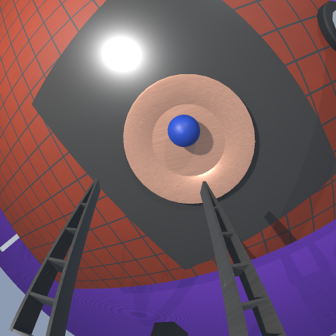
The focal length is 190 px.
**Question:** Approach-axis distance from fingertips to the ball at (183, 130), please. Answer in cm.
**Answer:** 9.1

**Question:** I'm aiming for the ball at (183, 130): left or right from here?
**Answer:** right

